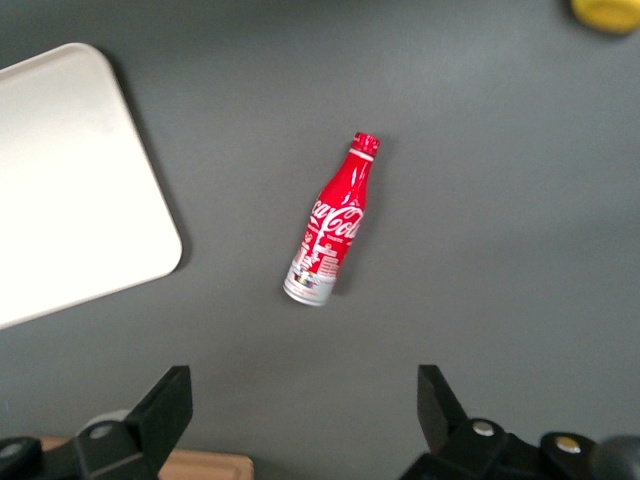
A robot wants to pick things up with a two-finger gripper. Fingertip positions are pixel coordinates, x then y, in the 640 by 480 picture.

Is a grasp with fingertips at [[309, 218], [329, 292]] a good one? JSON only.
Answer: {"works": false, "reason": "too_narrow"}

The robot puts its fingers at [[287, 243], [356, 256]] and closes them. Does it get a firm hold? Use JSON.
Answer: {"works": true}

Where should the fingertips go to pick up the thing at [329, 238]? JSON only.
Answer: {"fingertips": [[304, 206], [365, 231]]}

